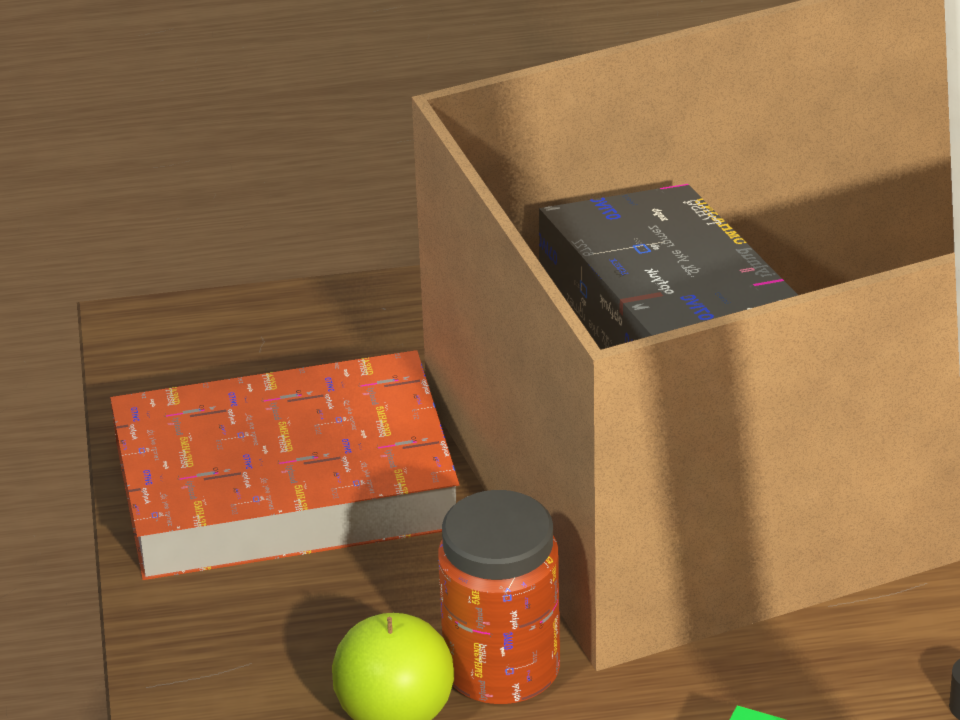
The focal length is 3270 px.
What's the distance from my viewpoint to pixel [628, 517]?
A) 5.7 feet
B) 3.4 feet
A)

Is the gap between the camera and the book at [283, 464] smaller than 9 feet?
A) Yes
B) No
A)

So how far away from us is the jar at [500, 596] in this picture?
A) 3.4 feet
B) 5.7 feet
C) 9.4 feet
B)

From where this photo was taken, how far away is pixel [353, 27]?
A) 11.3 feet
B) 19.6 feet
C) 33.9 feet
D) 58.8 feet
A)

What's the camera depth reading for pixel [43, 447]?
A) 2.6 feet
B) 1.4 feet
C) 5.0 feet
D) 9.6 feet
D)

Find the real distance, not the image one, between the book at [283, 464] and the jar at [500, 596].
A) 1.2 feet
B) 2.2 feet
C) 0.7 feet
C)

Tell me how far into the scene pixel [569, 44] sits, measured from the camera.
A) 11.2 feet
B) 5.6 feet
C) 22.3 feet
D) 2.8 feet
A)

